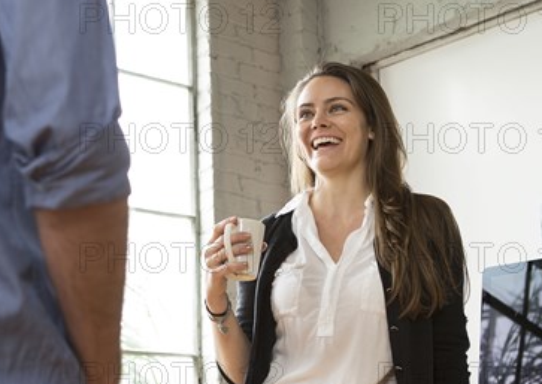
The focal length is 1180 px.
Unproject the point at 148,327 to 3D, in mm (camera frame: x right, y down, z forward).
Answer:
(-510, 566, 4899)

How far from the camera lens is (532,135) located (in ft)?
15.4

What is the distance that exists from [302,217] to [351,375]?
15.8 inches

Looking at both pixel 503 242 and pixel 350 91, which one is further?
pixel 503 242

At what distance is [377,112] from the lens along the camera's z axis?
253cm

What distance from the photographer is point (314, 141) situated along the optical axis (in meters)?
2.47

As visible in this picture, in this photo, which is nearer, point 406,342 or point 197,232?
point 406,342

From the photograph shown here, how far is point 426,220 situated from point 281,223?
11.8 inches

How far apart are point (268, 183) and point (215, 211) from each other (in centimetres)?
36

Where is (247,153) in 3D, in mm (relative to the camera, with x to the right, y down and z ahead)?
(-107, -174, 5290)

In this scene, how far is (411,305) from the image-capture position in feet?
7.08

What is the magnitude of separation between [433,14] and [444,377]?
310 cm

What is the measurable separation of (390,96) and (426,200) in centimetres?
298

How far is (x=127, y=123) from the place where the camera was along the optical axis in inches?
198

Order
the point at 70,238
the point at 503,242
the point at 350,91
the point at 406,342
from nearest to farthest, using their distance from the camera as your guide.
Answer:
the point at 70,238, the point at 406,342, the point at 350,91, the point at 503,242

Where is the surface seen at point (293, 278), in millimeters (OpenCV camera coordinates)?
(43, 166, 2270)

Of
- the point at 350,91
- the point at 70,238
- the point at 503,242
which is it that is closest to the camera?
the point at 70,238

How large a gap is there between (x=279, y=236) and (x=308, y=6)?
3344 millimetres

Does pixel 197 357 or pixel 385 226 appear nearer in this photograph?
pixel 385 226

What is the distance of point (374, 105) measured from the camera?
253cm

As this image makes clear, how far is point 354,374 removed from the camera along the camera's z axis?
6.96ft

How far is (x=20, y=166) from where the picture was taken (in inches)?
36.5

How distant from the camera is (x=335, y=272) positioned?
2.25 metres
